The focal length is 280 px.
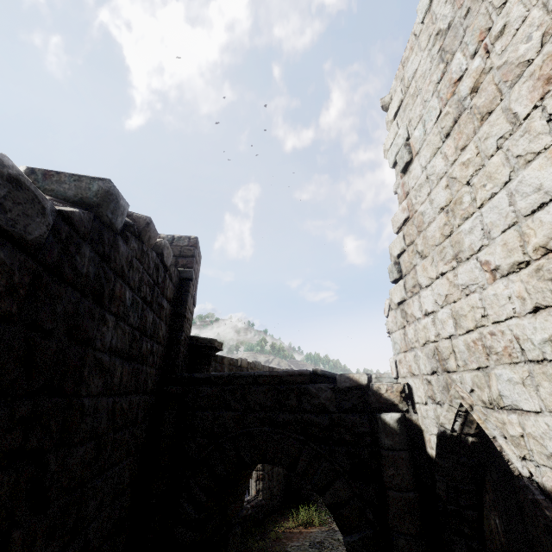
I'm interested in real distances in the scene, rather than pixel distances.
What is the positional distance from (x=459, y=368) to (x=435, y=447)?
4.28 feet

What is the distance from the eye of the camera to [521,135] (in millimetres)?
2582

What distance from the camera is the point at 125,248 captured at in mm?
3756

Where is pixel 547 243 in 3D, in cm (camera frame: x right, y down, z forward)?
(230, -27, 234)

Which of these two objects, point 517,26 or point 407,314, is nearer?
point 517,26

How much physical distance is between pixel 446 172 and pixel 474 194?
2.27ft

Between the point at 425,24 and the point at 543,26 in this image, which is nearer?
the point at 543,26

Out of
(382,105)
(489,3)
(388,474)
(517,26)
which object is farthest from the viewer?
(382,105)

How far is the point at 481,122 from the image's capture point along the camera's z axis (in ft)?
10.1

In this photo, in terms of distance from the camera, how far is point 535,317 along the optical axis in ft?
8.06

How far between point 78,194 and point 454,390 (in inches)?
195

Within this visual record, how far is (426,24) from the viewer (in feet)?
13.7

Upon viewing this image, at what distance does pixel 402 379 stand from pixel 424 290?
187 centimetres

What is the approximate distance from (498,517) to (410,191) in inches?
184

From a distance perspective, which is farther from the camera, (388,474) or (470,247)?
(388,474)

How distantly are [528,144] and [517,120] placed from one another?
299mm

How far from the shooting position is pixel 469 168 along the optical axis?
328 centimetres

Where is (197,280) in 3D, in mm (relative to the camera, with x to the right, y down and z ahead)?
(-2372, 143, 8297)

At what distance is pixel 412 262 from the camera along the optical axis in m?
4.66

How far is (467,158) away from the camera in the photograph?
3.32 metres

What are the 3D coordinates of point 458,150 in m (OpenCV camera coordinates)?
(2.30, -1.58, 3.47)

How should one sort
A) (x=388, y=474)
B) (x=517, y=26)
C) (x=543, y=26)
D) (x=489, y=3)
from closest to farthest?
(x=543, y=26)
(x=517, y=26)
(x=489, y=3)
(x=388, y=474)

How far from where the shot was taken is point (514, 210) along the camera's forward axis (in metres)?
2.66
